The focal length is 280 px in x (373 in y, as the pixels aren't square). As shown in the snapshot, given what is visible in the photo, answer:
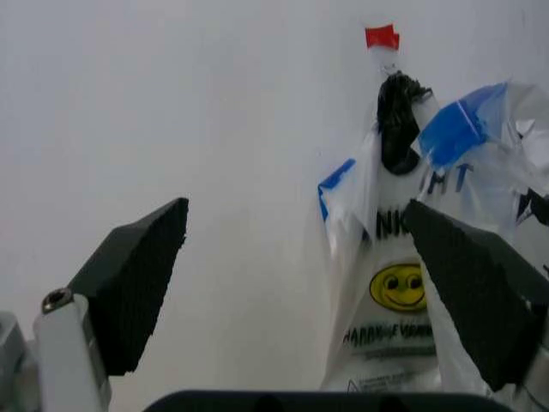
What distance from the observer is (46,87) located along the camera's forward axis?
1.408 feet

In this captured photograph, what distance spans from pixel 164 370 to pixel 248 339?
0.472 feet

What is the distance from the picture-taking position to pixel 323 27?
46.5 cm

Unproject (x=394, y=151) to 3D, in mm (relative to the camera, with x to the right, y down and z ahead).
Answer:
(197, -69, 455)

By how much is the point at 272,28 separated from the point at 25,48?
1.265 feet

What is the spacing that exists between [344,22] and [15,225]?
1.925 ft

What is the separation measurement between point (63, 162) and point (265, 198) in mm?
325

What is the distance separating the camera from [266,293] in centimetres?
46.9

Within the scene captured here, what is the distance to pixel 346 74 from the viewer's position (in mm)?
471

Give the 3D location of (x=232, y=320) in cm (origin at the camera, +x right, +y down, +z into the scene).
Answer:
(-6.9, 14.2, 46.6)

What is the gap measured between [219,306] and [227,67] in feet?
0.97

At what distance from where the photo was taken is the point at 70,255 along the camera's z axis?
0.44 meters

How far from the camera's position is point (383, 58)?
475 mm

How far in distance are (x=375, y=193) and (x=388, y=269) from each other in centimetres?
9.9

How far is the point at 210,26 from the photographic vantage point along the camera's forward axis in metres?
0.45

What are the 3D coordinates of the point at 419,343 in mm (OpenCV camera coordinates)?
(244, 171, 463)

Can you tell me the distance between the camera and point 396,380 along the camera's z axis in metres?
0.46

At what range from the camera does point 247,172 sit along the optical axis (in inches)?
18.15
